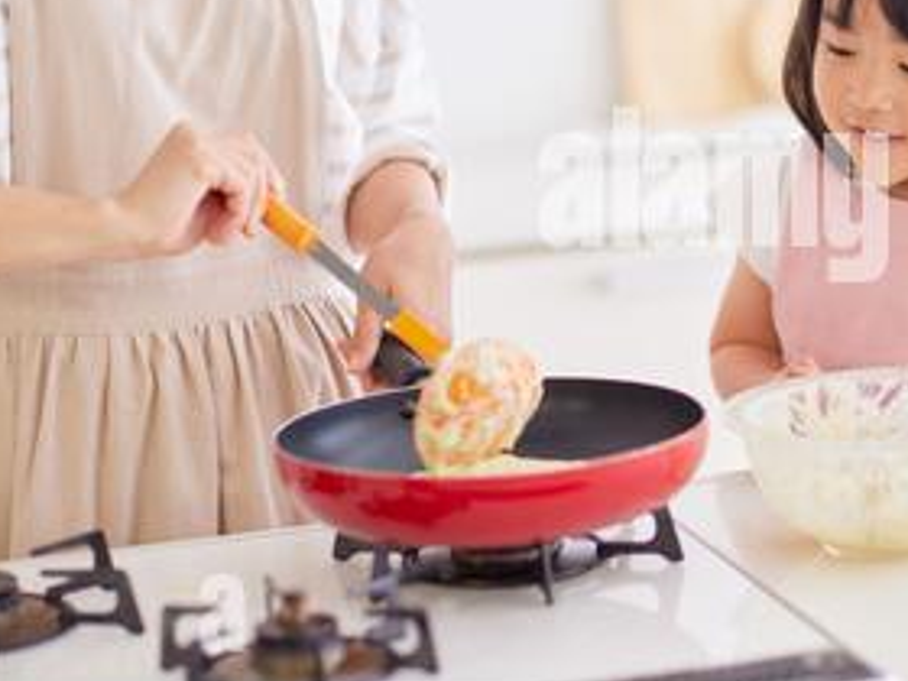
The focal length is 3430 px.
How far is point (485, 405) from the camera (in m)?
2.21
